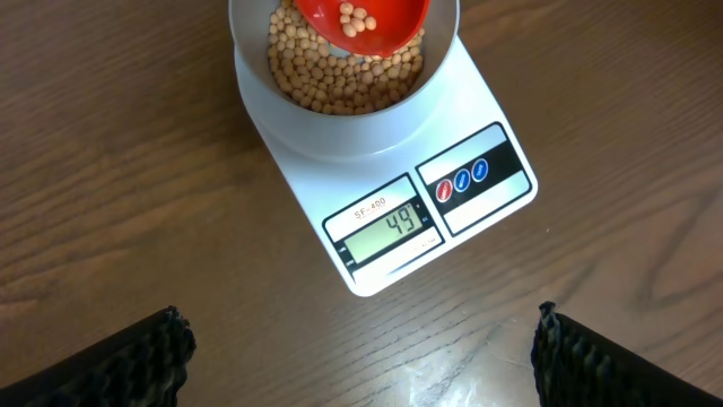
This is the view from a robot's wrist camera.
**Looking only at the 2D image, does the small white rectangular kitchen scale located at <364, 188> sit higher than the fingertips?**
yep

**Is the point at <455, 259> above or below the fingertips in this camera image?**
above

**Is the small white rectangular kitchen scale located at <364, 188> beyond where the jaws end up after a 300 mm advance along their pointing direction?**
nope

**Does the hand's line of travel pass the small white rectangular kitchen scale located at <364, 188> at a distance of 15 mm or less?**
nope

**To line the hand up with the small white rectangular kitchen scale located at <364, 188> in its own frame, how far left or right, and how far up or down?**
right 1 mm; down 26 mm

